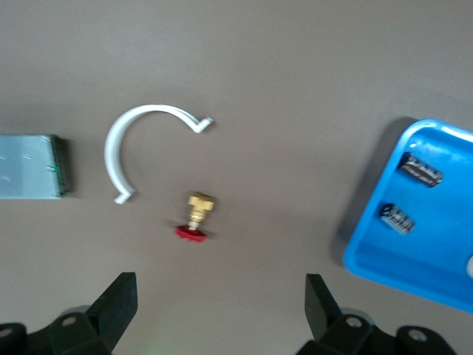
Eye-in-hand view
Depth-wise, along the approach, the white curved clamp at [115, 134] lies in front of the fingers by 27.8 cm.
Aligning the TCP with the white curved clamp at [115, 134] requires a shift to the left.
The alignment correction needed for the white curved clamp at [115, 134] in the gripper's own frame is 17.7 cm left and 10.7 cm up.
